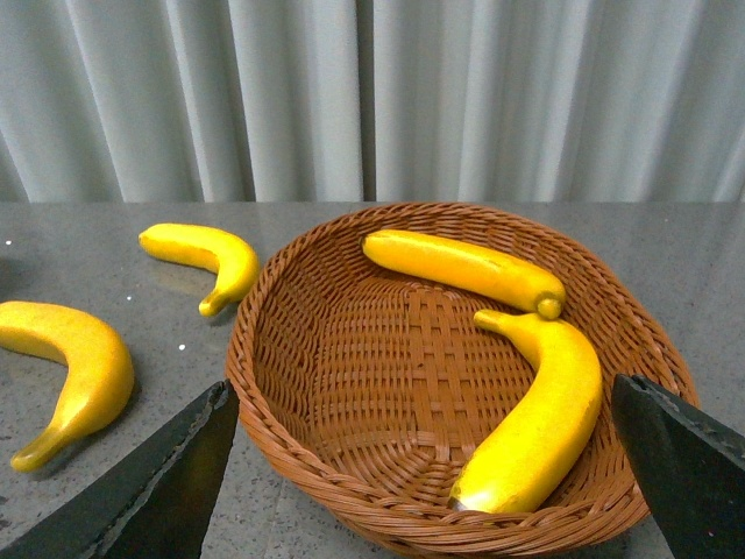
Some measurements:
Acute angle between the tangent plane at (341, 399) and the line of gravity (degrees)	89
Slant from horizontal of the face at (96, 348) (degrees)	8
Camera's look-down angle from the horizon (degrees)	30
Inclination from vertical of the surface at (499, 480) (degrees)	87
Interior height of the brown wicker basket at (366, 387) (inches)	2.2
